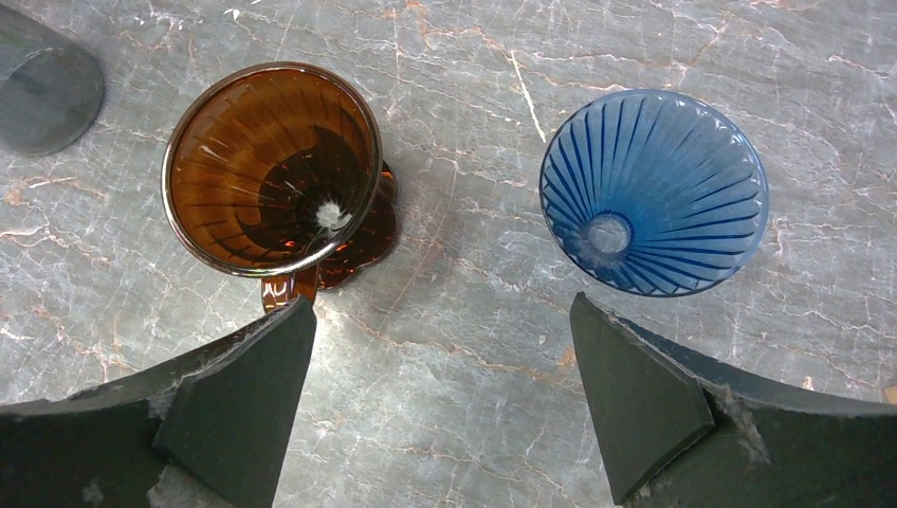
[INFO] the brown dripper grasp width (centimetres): 10.4
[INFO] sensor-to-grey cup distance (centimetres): 28.8
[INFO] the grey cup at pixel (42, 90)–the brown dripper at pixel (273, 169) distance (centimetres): 17.0
